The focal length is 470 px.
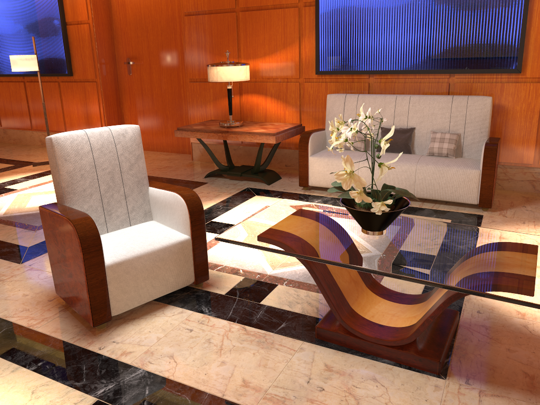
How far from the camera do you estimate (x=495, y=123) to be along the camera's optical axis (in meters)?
4.47

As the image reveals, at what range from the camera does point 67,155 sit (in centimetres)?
259

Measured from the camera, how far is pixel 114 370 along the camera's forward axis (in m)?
2.11

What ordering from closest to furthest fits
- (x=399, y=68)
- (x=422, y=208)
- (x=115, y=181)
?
(x=115, y=181) → (x=422, y=208) → (x=399, y=68)

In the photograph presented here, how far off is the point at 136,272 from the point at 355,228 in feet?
3.86

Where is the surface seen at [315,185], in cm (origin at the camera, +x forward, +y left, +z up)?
(472, -46, -2)

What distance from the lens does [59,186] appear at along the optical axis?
2.61 meters

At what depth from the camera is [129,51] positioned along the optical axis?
6775mm

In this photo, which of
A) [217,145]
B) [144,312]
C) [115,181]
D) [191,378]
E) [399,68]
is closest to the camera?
[191,378]

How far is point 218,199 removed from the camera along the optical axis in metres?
4.60

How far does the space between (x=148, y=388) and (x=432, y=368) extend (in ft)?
4.00

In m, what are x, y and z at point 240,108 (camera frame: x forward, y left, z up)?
(5.74, 0.37, 0.93)

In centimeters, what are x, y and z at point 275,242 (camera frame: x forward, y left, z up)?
(223, -3, -28)

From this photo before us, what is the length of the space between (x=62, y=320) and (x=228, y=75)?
3014mm

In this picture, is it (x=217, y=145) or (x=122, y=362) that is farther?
(x=217, y=145)

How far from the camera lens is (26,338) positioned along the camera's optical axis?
7.78ft

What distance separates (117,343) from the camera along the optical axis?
2.31 meters

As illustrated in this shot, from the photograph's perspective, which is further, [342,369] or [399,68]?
[399,68]

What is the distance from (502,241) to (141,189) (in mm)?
2025

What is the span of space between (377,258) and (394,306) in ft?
1.68

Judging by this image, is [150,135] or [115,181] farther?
[150,135]

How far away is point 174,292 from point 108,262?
0.54 m

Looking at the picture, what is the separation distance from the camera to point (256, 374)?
2.06 meters
